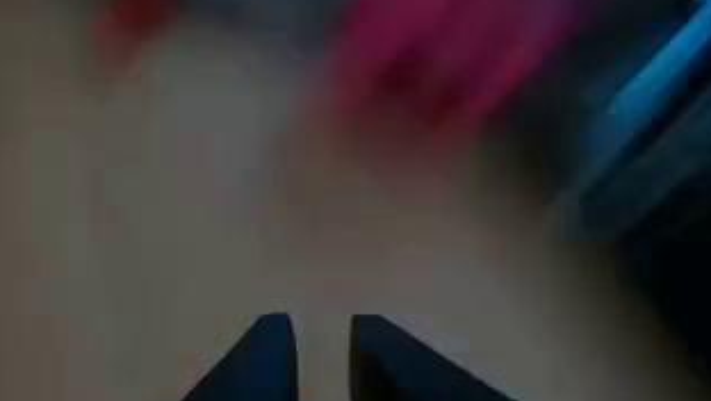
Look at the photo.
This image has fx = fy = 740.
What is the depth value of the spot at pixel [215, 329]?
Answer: 0.315 m
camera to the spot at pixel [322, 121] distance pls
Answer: 0.537 m
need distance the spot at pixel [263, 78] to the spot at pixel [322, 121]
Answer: 0.054 m
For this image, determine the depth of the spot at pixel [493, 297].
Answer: 0.479 m
